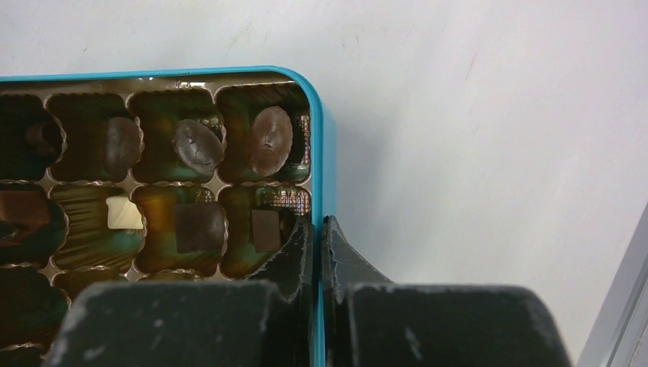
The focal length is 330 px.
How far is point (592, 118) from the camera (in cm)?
25.1
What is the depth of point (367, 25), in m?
0.240
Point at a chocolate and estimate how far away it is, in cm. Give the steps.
Position in the image: (268, 144)
Edges: (259, 174), (280, 108)
Span in the image = √((280 - 259)² + (174 - 108)²) = 69 px
Actual span ≈ 3.4 cm
Depth = focal length · actual span / span in the image = 330 · 3.4 / 69 = 16.3 cm
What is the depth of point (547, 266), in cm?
24.4
